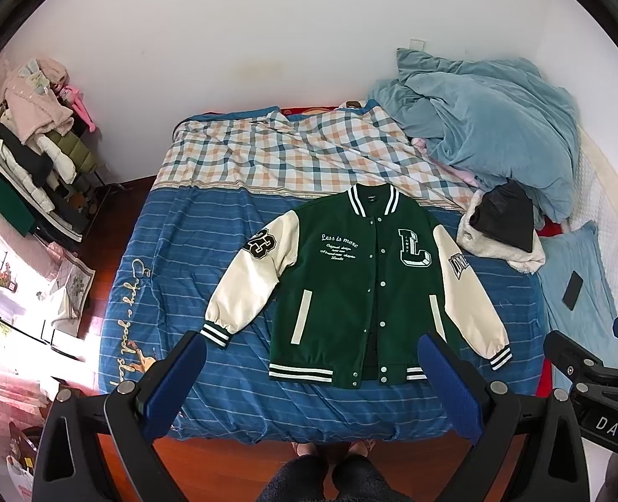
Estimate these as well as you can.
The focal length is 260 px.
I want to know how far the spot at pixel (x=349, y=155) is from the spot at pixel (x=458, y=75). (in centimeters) 73 cm
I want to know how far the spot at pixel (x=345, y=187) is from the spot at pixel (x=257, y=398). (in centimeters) 77 cm
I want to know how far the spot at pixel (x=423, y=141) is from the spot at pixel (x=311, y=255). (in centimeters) 73 cm
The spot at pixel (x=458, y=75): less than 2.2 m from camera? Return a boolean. True
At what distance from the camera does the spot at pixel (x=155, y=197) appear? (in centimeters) 93 cm
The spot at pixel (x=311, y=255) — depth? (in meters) 0.80 m
